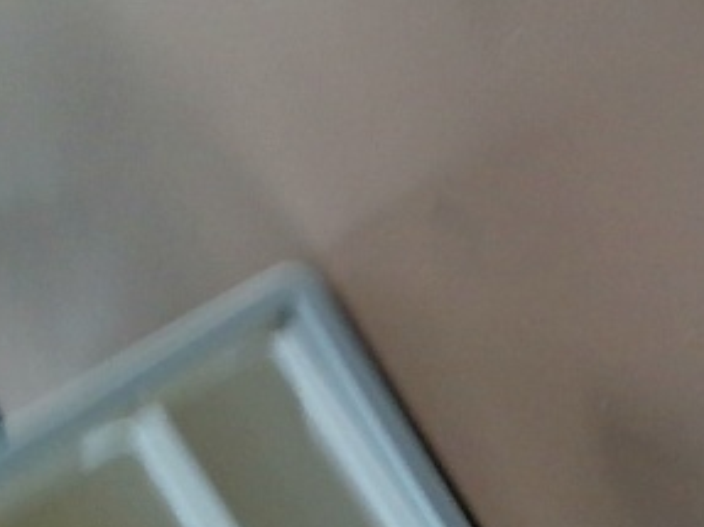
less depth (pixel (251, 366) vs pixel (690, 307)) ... pixel (690, 307)
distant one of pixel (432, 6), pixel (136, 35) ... pixel (136, 35)
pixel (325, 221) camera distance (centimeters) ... 35.6
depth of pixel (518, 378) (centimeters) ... 31.7
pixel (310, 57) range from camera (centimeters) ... 32.3
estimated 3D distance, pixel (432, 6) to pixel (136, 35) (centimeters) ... 15.9
